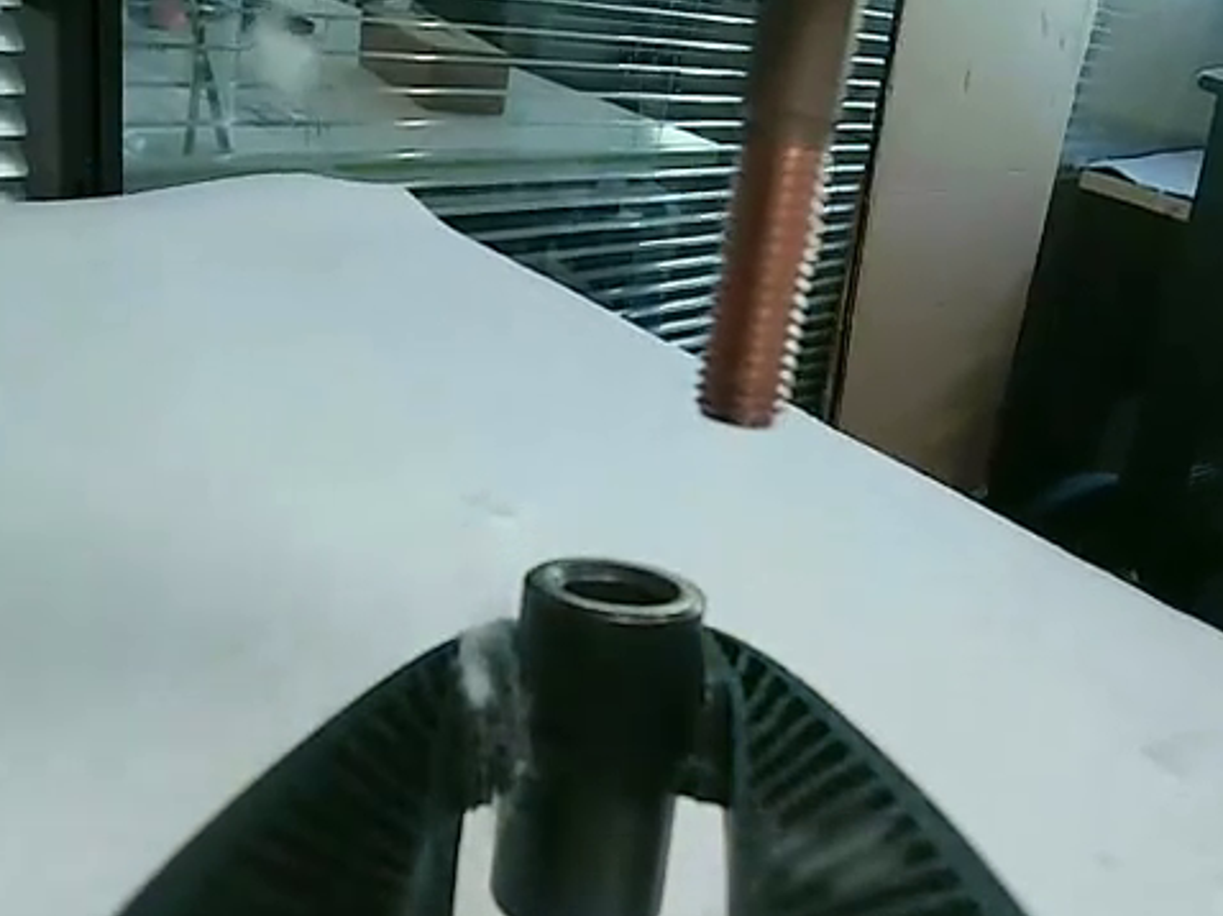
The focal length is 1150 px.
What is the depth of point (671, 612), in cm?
12.2
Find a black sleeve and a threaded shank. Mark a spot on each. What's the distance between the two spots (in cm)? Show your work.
Black sleeve: pixel (607, 735), depth ≈ 12.1 cm
Threaded shank: pixel (771, 236), depth ≈ 11.3 cm
Offset in the image plane ≈ 5.3 cm
Depth offset = 12.1 - 11.3 = 0.8 cm
Total distance = √(offset in the image plane² + depth offset²) = √(5.3² + 0.8²) = 5.4 cm
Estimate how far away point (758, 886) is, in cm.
9.0
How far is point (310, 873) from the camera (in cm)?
9.2
